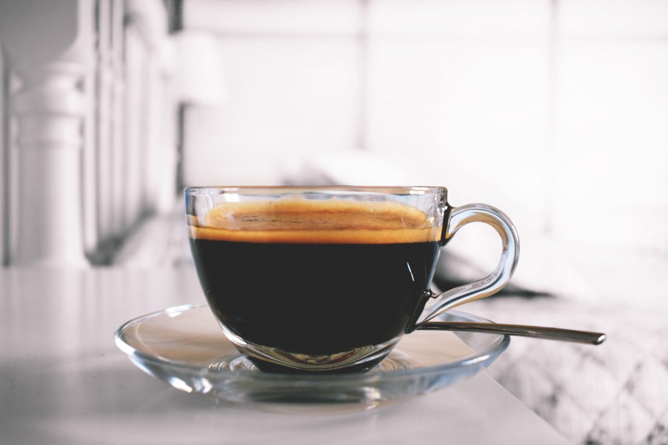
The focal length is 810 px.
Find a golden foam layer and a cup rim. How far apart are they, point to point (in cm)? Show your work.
Golden foam layer: at (316, 223), depth ≈ 27.9 cm
Cup rim: at (315, 189), depth ≈ 27.7 cm
Offset in the image plane ≈ 1.2 cm
Depth offset = 27.9 - 27.7 = 0.2 cm
Total distance = √(offset in the image plane² + depth offset²) = √(1.2² + 0.2²) = 1.2 cm
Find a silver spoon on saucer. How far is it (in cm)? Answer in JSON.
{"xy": [518, 331], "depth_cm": 29.0}
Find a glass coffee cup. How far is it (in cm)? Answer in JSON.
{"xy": [329, 269], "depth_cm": 28.2}
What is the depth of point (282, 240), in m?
0.282
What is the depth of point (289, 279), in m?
0.283
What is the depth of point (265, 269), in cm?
28.4
